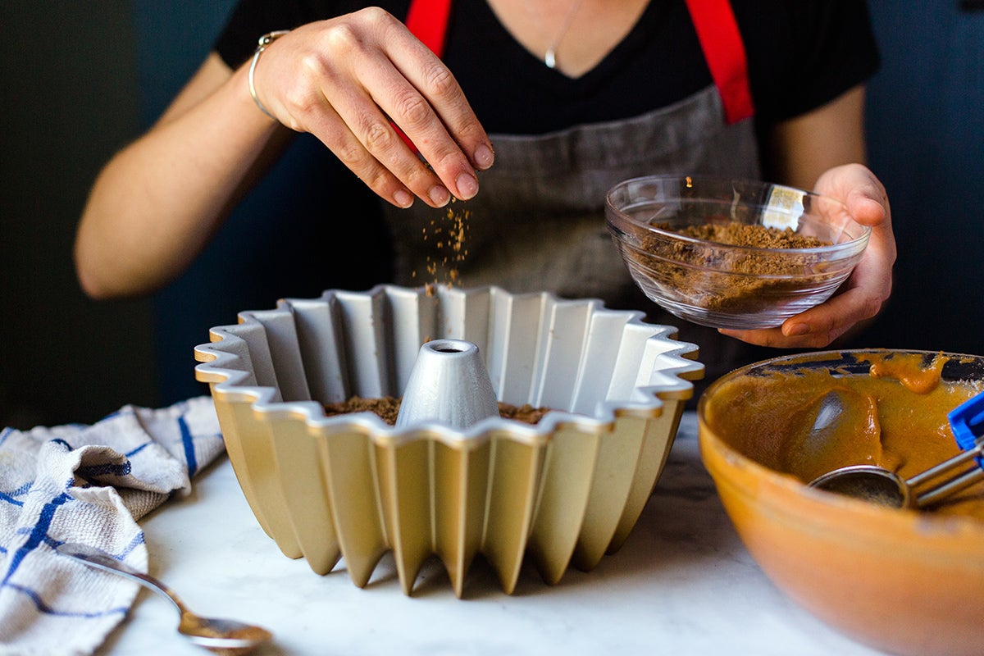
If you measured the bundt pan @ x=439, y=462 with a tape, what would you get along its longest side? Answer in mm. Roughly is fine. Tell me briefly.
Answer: Somewhere around 228 mm.
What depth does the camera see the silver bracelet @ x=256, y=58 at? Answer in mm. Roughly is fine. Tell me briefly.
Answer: It's about 737 mm away.
